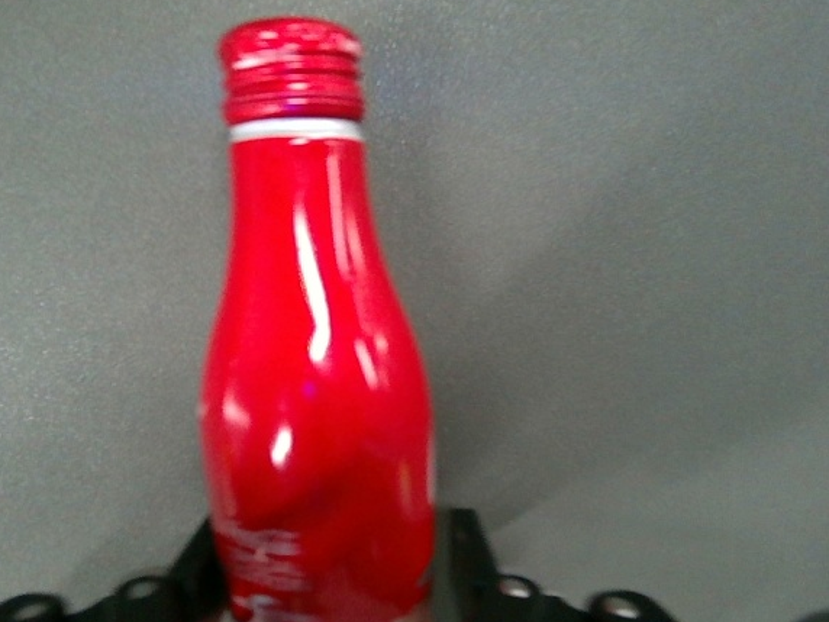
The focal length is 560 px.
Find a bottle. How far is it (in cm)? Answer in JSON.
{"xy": [315, 416], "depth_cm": 11.3}
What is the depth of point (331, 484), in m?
0.115
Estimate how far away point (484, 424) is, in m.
0.151
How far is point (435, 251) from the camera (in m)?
0.141
